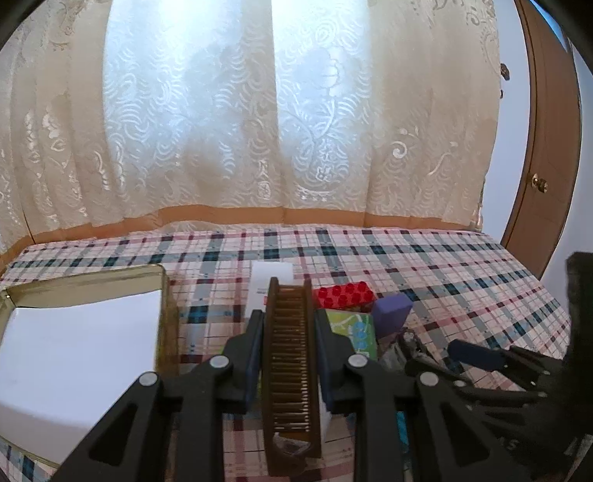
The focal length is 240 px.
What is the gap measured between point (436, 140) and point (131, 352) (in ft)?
1.72

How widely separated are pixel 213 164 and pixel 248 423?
336mm

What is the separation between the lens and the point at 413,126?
33.5 cm

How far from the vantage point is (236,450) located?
4.37 inches

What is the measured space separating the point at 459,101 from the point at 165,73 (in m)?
0.50

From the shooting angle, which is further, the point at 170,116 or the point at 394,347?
the point at 170,116

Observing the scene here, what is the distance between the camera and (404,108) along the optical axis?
319 millimetres

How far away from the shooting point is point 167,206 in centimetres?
36.5

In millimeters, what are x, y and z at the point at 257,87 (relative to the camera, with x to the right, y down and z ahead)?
(-50, -207, 267)

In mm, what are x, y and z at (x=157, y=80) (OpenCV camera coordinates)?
(-208, -251, 255)

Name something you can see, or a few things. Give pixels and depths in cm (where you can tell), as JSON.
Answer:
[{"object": "wooden door", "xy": [543, 166]}, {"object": "open gold tin", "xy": [167, 302], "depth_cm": 17.6}, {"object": "curtain", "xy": [295, 108], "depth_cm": 30.8}]

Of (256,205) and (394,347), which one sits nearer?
(394,347)

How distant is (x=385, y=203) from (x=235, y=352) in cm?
40.1

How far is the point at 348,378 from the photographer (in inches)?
2.81

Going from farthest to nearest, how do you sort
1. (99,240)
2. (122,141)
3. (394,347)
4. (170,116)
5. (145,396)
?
1. (99,240)
2. (170,116)
3. (122,141)
4. (394,347)
5. (145,396)

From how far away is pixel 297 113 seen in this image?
0.31 meters

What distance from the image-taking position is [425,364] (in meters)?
0.12

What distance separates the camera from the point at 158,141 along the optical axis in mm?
305
